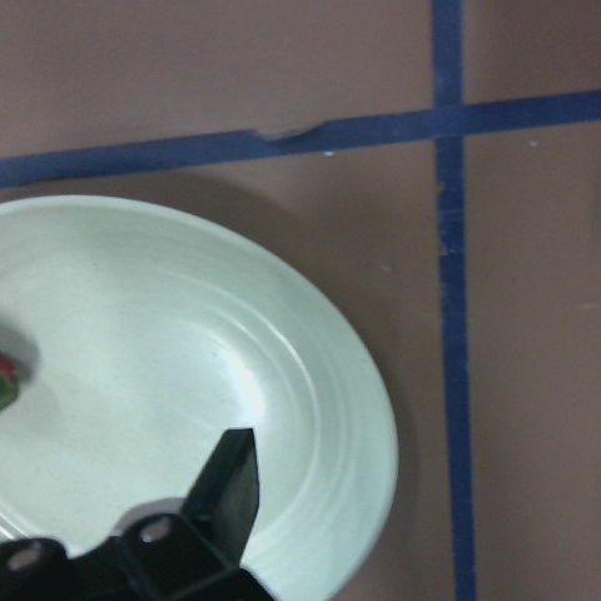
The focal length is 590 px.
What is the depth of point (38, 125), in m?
0.188
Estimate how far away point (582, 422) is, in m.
0.238
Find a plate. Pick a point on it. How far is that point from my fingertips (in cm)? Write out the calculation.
Where the fingertips would meet: at (431, 441), depth ≈ 15.9 cm
Plate: at (158, 332), depth ≈ 20.8 cm
Forward = object depth - fingertip depth = 20.8 - 15.9 = 4.9 cm
Right of the fingertips ≈ -9.4 cm
Down from the fingertips ≈ -2.7 cm
Total distance = √(forward² + right² + down²) = √(4.9² + (-9.4)² + (-2.7)²) = 10.9 cm
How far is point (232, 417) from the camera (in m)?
0.222
